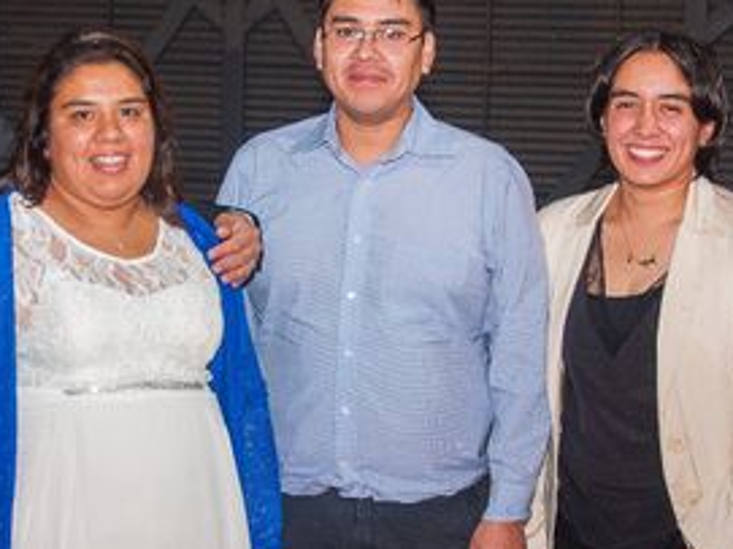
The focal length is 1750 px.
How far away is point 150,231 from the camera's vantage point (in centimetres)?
248

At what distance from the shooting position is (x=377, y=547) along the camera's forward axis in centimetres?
271

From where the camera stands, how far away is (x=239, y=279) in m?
2.56

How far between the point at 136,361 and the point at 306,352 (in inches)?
16.8

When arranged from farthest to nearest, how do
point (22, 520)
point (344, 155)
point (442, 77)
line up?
point (442, 77)
point (344, 155)
point (22, 520)

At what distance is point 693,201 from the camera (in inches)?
102

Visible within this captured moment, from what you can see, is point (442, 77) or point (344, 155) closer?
point (344, 155)

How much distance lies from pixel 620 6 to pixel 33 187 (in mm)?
8735

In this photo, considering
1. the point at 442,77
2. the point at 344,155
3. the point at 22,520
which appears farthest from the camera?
the point at 442,77

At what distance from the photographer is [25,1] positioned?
11.7 meters

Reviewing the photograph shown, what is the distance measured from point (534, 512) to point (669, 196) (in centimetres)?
55

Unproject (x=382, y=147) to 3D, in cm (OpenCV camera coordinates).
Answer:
(2, -20, 274)

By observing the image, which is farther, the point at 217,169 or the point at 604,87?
the point at 217,169

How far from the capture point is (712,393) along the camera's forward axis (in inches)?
99.5

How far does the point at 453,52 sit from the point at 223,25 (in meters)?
1.51

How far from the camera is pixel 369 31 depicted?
8.70 ft

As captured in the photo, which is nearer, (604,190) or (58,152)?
(58,152)

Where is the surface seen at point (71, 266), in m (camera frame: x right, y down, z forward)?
(-0.40, -0.01, 2.36)

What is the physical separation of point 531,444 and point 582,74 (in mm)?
8482

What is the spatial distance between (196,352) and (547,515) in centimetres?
68

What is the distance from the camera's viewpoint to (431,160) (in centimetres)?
272

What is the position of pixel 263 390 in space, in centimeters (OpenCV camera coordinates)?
(-15, 17, 259)

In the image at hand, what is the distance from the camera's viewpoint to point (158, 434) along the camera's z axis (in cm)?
237
